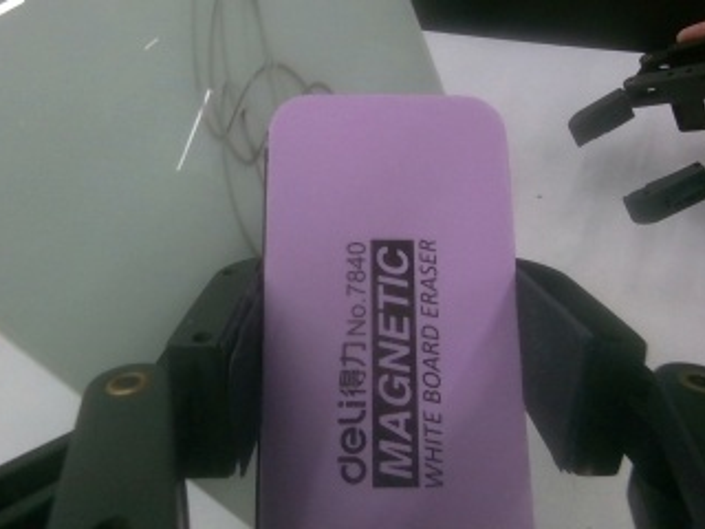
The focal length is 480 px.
the spot at pixel <523, 358> depth (from camera) (inches): 3.3
the spot at pixel <481, 139> to the purple eraser @ <386, 320> dist (inches): 1.5
distance from camera to the purple eraser @ <386, 320> (inches): 3.2
